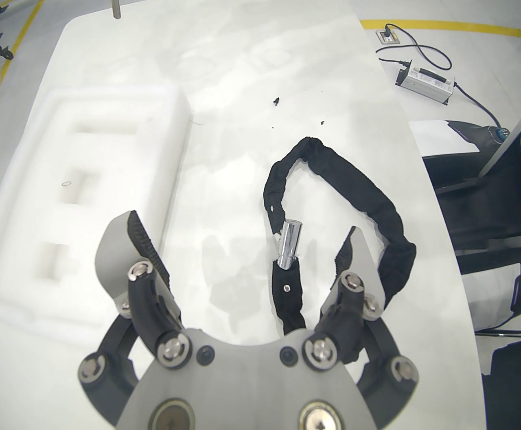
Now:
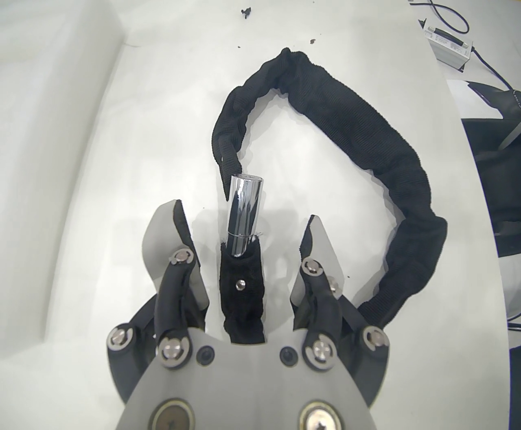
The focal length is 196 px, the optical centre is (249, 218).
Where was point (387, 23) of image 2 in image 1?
[374, 105]
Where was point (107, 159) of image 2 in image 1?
[188, 204]
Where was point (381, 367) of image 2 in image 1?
on the gripper
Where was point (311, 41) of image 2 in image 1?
[321, 123]
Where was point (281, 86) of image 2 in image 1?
[304, 157]
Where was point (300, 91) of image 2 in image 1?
[317, 162]
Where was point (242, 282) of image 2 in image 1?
[288, 286]
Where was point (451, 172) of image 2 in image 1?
[421, 211]
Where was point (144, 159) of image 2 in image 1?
[214, 205]
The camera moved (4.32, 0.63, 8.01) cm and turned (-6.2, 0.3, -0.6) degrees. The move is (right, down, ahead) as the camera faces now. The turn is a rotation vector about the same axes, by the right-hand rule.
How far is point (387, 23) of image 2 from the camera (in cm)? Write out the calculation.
Match in image 1: (374, 105)
Lens distortion: too large to triangulate
Depth by eye: about 18.1 cm
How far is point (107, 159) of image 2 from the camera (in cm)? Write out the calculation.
Match in image 1: (188, 204)
Lens distortion: too large to triangulate
Depth by eye: about 16.2 cm
